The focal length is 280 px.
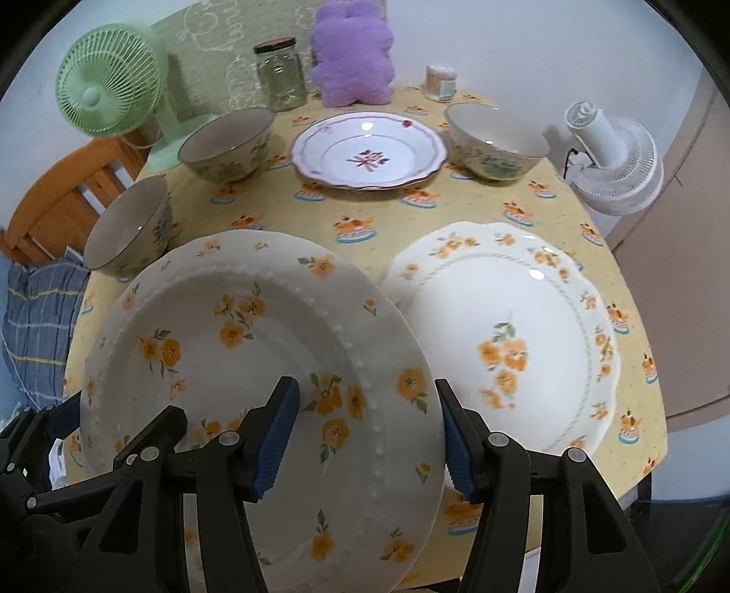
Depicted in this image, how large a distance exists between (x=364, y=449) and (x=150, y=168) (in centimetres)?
56.8

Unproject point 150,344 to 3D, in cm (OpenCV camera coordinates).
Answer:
(-12.5, 1.9, 13.0)

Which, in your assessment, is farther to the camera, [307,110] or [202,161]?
[307,110]

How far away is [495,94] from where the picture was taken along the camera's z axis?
1.464 feet

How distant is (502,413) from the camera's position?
0.593ft

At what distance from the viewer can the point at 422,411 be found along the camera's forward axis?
95 mm

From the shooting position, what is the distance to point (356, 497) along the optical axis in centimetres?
9.1

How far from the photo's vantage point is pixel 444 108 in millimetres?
387

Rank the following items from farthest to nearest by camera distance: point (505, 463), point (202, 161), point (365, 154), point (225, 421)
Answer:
point (365, 154) > point (202, 161) > point (225, 421) > point (505, 463)

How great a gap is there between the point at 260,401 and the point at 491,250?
0.693ft

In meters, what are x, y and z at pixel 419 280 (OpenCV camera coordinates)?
(0.044, -0.025, 0.213)

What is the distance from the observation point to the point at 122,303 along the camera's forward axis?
0.124 metres

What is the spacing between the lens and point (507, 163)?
0.231 metres

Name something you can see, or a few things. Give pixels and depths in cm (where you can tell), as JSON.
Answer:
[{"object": "white fan", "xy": [612, 160]}, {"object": "scalloped orange-flower plate", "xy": [502, 342], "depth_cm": 20.2}, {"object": "pink-patterned plate", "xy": [370, 153], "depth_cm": 31.0}, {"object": "green fan", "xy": [110, 91]}]

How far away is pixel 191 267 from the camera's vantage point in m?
0.129

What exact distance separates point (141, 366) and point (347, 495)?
5.35 inches

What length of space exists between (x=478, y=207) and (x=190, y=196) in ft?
1.202

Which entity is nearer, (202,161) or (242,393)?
(242,393)
